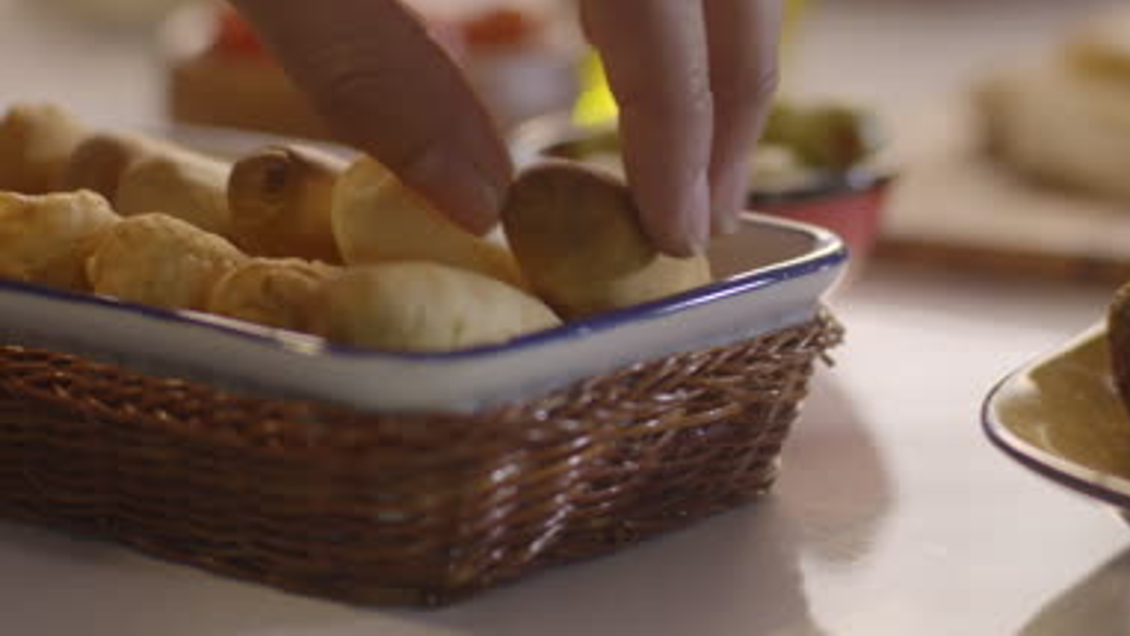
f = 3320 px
**Please compute the straight-line distance between the bread roll located at (427, 309) and the point at (628, 31).**
4 inches.

**What is the direct line distance between the point at (116, 519) and the point at (658, 51)?**
7 inches.

**Find the distance between the point at (424, 146) and the camera.**
32 inches.

**How far is the bread roll located at (427, 309) from me, looking through this camera?**
31 inches.

**camera to the point at (628, 31) distance pls**
33 inches.

**Report the depth value at the point at (116, 519).**
33 inches.

**Camera-to-point at (658, 51) range?**
33 inches.

